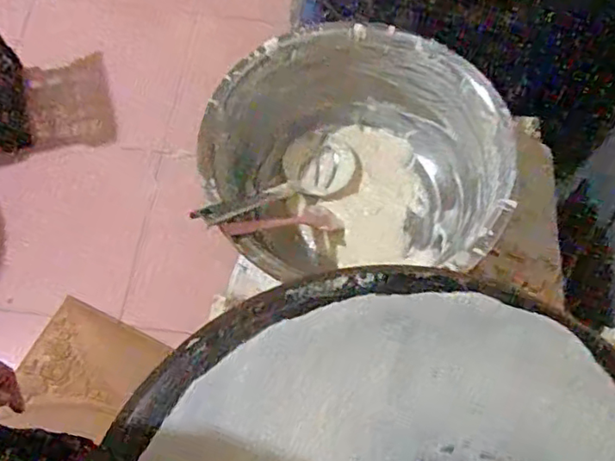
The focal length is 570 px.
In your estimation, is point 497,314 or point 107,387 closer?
point 497,314

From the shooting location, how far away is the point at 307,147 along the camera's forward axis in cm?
91.1

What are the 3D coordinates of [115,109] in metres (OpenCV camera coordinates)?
(-0.557, -0.345, 1.732)

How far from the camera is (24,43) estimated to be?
2.02 metres

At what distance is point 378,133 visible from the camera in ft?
3.16

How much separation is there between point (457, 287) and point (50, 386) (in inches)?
41.89

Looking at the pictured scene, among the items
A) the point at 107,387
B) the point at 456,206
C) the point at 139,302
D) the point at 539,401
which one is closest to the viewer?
the point at 539,401

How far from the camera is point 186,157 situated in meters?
1.78

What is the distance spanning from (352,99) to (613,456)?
2.199ft

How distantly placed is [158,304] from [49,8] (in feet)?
3.60

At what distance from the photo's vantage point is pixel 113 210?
1.69 m

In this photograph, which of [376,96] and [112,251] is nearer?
[376,96]

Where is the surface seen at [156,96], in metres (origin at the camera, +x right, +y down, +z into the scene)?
(-0.478, -0.413, 1.890)

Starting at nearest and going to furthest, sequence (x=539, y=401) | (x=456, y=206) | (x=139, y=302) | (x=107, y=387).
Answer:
(x=539, y=401) < (x=456, y=206) < (x=107, y=387) < (x=139, y=302)

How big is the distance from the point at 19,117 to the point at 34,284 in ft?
1.51

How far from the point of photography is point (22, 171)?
1606 mm

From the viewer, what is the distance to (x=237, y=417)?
18.29 inches

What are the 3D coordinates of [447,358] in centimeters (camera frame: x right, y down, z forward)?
(12.1, 11.1, 48.7)

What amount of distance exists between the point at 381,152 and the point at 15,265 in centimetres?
107.5

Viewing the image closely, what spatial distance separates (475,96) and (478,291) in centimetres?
41.3

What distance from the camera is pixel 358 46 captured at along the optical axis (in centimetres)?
90.9

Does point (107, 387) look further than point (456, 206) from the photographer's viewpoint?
Yes

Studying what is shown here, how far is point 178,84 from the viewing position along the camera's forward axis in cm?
190.8
